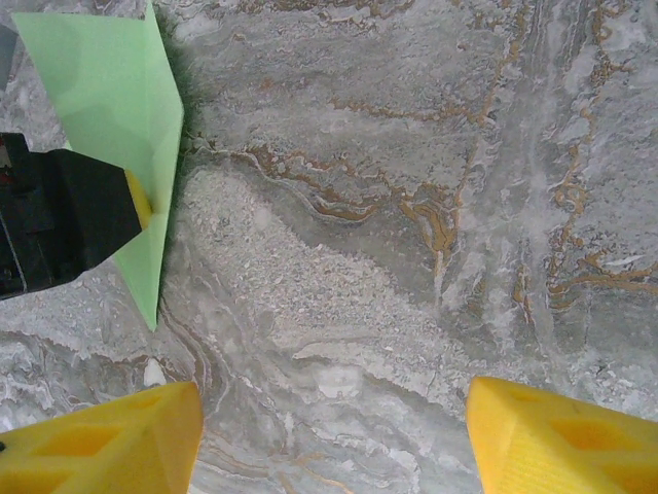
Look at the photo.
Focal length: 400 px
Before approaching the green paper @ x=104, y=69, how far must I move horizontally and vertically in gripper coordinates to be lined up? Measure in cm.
15.6 centimetres to the left, 6.6 centimetres up
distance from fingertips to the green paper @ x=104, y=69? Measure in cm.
28.6 centimetres
